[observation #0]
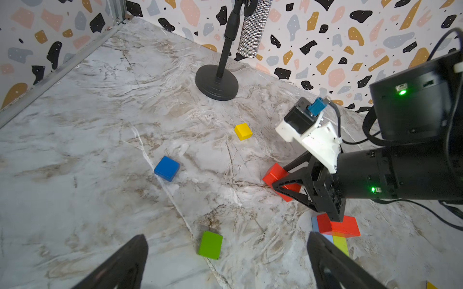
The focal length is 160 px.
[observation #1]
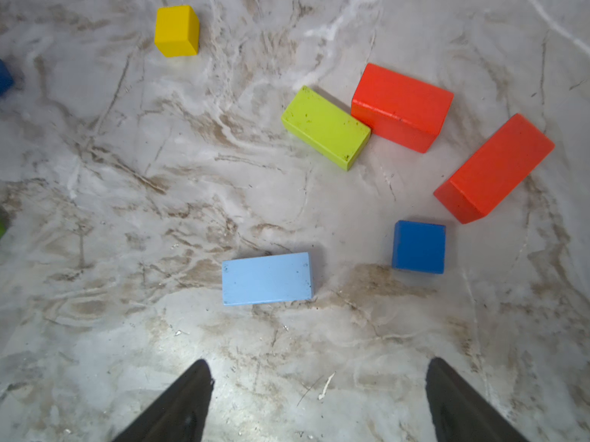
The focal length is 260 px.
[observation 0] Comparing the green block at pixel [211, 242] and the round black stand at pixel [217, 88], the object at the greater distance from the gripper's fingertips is the round black stand.
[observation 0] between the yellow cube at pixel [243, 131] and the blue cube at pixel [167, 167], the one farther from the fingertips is the yellow cube.
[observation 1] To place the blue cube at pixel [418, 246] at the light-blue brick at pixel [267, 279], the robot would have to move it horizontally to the left in the image.
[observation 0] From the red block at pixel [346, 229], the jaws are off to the left as seen in the photo.
